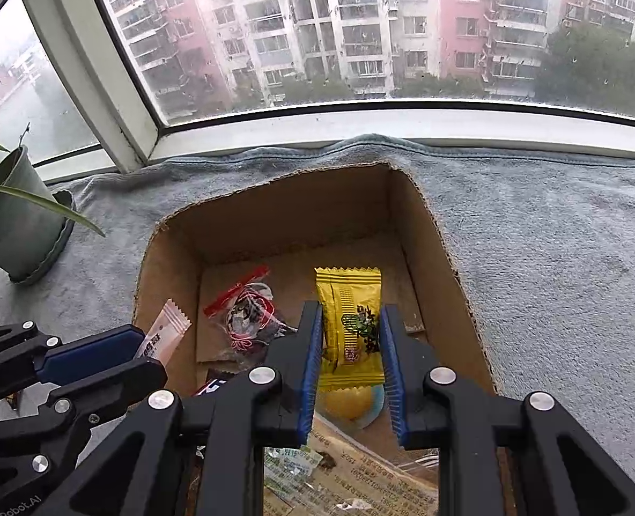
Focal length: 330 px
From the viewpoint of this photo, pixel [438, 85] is 261 mm away.
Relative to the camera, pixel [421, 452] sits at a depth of 155 mm.
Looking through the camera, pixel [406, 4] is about 201 mm away.
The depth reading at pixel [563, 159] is 236 mm.
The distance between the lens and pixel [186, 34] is 248 mm.
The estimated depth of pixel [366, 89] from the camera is 280 mm.
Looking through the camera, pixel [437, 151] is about 267 mm away.
